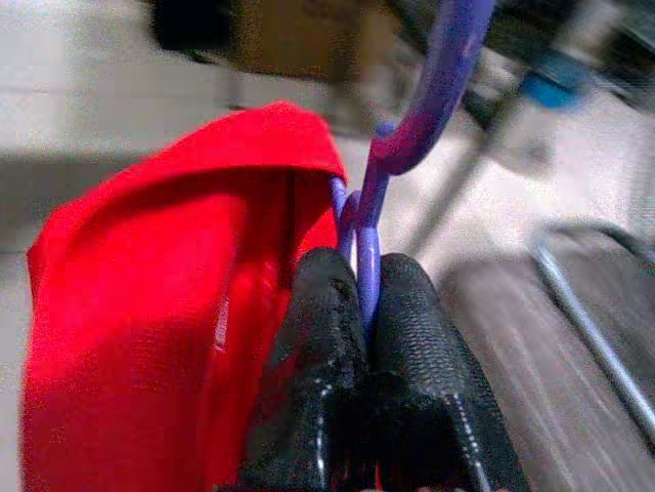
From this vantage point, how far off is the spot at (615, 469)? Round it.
46 cm.
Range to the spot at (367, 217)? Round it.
8 cm.
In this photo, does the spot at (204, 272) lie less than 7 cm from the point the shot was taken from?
No.
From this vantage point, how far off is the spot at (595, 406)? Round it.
50 cm.
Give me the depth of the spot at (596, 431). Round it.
48 cm.
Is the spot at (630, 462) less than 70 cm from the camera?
Yes.
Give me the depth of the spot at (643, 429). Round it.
49 cm.
